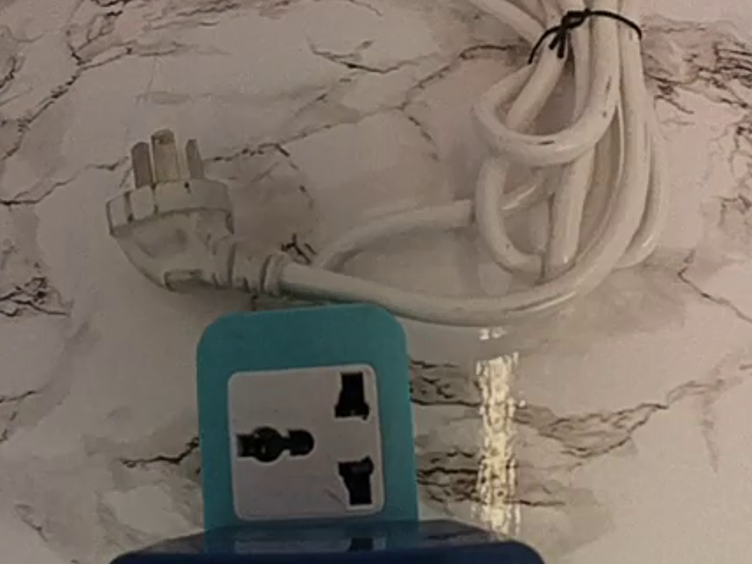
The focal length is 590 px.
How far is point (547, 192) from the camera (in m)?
0.16
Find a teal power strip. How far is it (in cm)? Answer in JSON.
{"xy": [306, 422], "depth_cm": 13.1}
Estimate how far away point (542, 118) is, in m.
0.17
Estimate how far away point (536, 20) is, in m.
0.17
